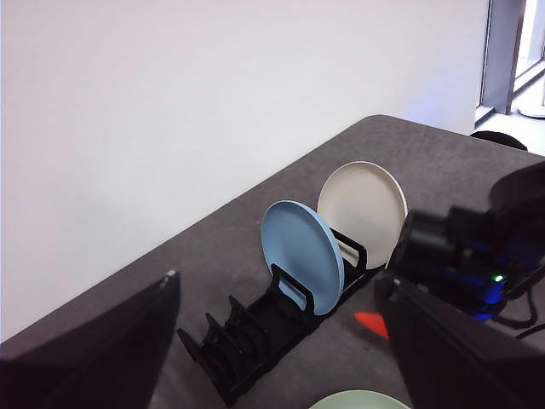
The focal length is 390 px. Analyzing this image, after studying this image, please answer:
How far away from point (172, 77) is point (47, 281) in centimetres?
48.9

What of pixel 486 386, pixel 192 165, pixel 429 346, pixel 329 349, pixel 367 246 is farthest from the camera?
pixel 192 165

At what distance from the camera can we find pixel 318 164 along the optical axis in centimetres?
108.4

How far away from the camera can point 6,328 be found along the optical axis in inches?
30.49

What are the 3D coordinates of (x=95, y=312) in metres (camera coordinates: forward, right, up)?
(0.796, -0.375, -0.220)

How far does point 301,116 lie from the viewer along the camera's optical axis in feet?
3.51

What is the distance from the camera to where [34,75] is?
25.62 inches

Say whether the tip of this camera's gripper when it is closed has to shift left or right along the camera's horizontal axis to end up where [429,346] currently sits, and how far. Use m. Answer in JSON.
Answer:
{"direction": "right", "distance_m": 0.037}

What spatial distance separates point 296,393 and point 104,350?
0.56 metres

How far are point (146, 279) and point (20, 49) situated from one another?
48.7 cm

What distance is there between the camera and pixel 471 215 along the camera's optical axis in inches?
16.02

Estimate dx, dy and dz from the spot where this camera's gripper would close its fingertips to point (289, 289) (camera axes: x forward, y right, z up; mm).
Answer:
(561, 19, -124)

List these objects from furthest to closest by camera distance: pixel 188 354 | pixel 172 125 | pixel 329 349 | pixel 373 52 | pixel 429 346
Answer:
pixel 373 52 > pixel 172 125 > pixel 188 354 > pixel 329 349 > pixel 429 346

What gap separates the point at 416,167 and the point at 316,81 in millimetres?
353

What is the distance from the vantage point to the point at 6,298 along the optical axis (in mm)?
754

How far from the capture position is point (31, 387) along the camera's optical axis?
6.3cm

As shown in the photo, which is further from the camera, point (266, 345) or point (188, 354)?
point (188, 354)

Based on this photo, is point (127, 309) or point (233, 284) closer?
point (127, 309)

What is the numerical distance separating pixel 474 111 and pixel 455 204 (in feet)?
3.65

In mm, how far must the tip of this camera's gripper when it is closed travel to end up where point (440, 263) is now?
311

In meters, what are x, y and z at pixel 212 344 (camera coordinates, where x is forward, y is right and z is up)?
(0.641, -0.110, -0.231)

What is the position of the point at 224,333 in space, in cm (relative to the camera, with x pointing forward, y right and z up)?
(60.7, -8.5, -20.1)

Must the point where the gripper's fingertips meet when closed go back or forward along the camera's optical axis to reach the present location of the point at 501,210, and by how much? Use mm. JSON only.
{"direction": "forward", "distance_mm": 230}

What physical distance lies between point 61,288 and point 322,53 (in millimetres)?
840

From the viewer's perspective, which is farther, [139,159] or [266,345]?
[139,159]

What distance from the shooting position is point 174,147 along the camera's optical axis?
86.2 centimetres

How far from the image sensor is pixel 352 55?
1105mm
